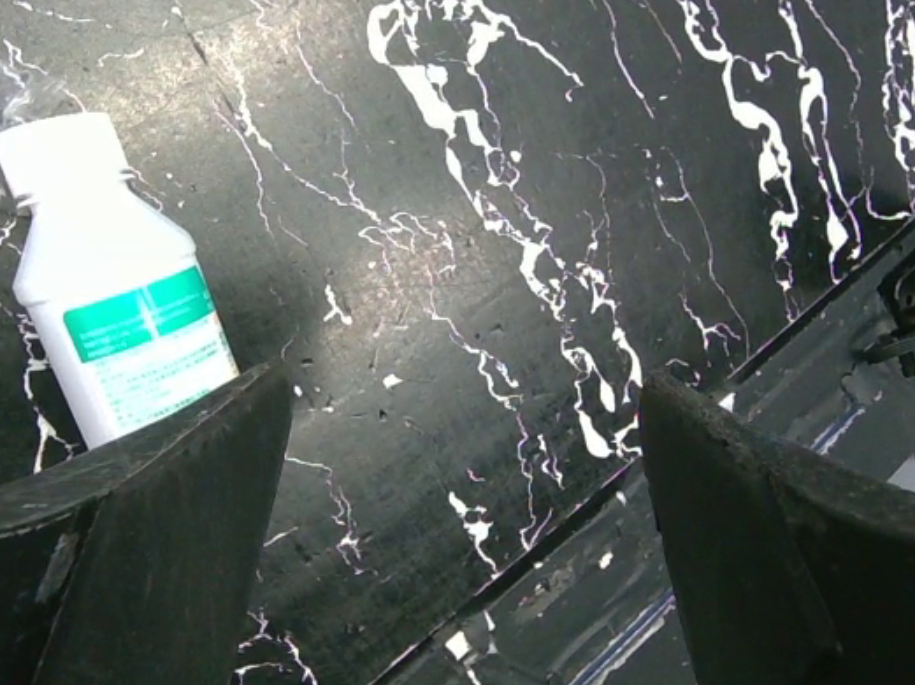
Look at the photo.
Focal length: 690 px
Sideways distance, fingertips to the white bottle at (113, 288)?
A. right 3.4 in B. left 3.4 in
B

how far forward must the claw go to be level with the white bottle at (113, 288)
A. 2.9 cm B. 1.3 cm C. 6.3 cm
A

